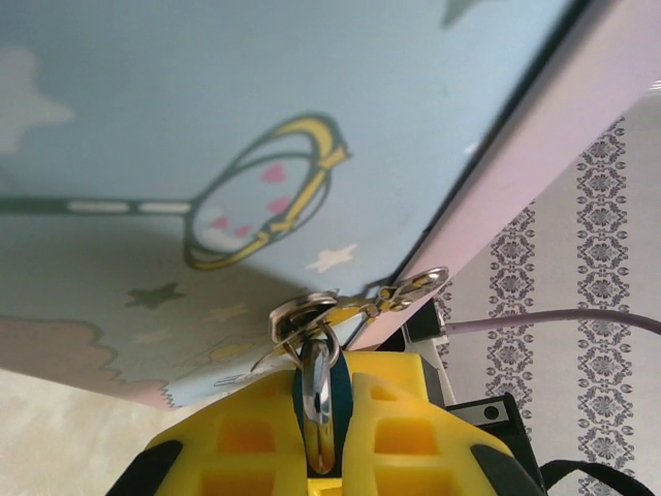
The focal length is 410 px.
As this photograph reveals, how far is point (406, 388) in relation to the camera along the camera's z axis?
0.397ft

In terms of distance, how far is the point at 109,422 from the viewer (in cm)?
18.0

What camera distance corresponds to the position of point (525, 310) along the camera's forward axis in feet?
2.221

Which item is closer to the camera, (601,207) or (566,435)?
(566,435)

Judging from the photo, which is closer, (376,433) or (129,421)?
(376,433)

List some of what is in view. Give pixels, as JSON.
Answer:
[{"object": "tin", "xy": [207, 124]}, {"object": "padlock", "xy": [302, 401]}]

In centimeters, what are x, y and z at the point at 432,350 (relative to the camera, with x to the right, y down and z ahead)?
(5.6, 5.1, 20.9)

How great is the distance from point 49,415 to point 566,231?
74.3cm

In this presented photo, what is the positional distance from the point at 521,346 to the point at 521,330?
0.088ft

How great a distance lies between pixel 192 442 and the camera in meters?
0.062

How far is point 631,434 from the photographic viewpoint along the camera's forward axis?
0.593 m

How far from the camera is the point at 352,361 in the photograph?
4.70 inches

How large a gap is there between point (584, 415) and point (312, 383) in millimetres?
717

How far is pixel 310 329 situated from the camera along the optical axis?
0.257ft

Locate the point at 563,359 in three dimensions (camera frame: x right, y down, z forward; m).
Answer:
(0.383, 0.172, 0.642)

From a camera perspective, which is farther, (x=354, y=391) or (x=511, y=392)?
(x=511, y=392)

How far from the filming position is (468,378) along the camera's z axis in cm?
68.4

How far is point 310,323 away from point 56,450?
144 millimetres
